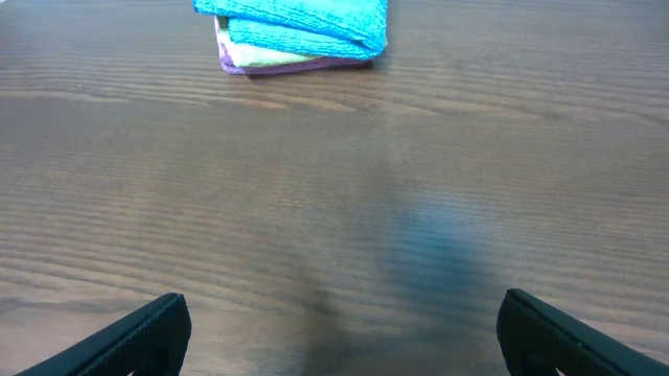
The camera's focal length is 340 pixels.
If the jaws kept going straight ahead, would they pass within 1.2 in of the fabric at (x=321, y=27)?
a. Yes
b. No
b
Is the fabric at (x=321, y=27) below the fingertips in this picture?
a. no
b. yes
a
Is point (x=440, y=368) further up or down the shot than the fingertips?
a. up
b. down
b
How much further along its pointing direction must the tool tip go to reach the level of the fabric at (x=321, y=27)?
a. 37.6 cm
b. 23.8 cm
b
